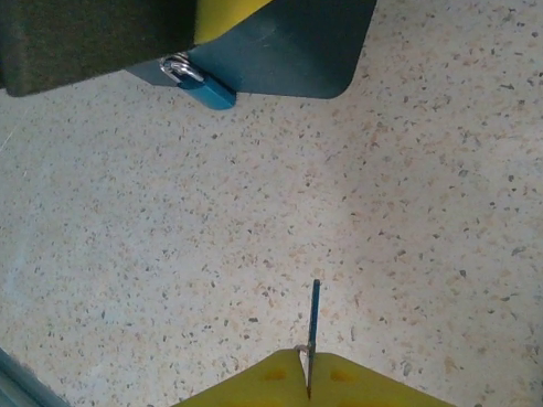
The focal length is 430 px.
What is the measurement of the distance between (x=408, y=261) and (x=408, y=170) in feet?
0.130

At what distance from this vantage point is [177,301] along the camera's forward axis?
24.9 cm

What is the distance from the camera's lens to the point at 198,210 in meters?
0.255

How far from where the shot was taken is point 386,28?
20.6 cm

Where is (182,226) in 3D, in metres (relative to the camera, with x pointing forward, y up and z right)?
(0.260, -0.014, -0.052)

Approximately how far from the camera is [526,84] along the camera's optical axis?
0.530 feet

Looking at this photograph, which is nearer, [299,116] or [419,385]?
[419,385]

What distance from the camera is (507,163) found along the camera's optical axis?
0.523 ft

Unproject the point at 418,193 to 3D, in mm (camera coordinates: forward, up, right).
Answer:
(178, 4, 62)

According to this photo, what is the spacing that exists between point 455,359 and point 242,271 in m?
0.112

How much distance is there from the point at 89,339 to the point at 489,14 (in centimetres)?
29.3

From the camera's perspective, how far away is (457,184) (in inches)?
6.65

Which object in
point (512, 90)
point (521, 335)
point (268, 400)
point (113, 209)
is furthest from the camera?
point (113, 209)

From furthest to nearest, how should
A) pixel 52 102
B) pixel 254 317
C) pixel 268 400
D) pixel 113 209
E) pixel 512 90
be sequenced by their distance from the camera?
pixel 52 102
pixel 113 209
pixel 254 317
pixel 512 90
pixel 268 400

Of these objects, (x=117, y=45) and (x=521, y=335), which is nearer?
(x=117, y=45)

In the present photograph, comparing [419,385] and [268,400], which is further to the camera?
[419,385]

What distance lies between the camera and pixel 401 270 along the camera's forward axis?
175 millimetres

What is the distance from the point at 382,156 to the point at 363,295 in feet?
0.204

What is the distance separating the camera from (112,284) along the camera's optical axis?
288 millimetres

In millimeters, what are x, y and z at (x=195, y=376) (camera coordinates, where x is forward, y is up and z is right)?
(228, -91, -40)

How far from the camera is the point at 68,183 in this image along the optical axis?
35.0 centimetres

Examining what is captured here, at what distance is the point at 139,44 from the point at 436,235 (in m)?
0.133

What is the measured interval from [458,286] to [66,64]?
0.146 meters
